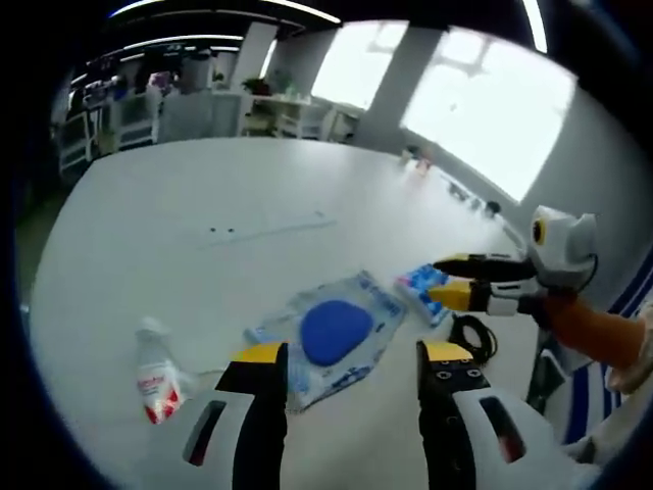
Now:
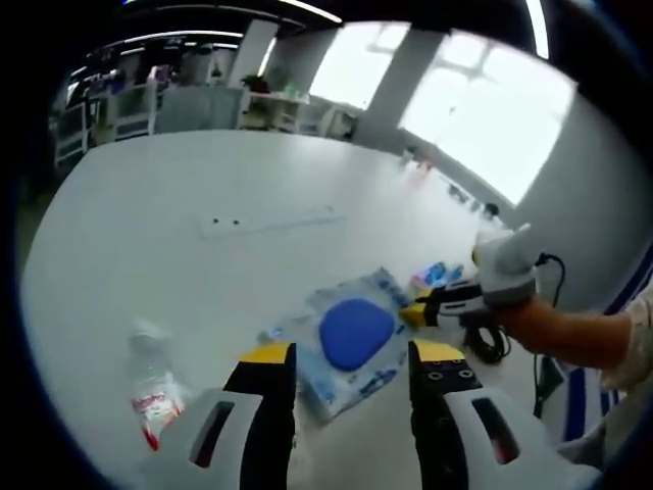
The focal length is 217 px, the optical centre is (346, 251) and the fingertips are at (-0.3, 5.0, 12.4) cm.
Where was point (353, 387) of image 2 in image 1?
[326, 381]
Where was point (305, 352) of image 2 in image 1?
[289, 350]
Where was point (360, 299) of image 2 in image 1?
[340, 300]
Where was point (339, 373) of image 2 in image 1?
[314, 367]
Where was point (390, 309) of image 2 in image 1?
[369, 310]
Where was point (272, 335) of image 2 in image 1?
[255, 332]
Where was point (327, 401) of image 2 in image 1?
[301, 393]
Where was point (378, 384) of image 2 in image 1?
[350, 379]
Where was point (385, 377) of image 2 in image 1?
[358, 373]
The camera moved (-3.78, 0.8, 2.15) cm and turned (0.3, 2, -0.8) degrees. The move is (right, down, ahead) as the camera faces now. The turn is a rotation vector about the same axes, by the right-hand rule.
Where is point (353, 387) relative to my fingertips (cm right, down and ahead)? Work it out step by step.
In image 1: (326, 381)
Lens distortion: too large to triangulate
Estimated depth ≈ 18.8 cm
Right of the camera ≈ 0.7 cm
Down from the camera ≈ 13.6 cm
From the fingertips = (right, down, depth) − fingertips = (0.7, 13.6, 18.8) − (-0.3, 5.0, 12.4) = (1.0, 8.6, 6.4) cm
If I closed now, would that point be between the fingertips? no
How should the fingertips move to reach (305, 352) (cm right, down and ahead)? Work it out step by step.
In image 1: (289, 350)
Lens distortion: too large to triangulate
Estimated depth ≈ 19.6 cm
Right of the camera ≈ -4.1 cm
Down from the camera ≈ 10.0 cm
From the fingertips = (right, down, depth) − fingertips = (-4.1, 10.0, 19.6) − (-0.3, 5.0, 12.4) = (-3.8, 5.0, 7.2) cm
If I closed now, would that point be between the fingertips? no
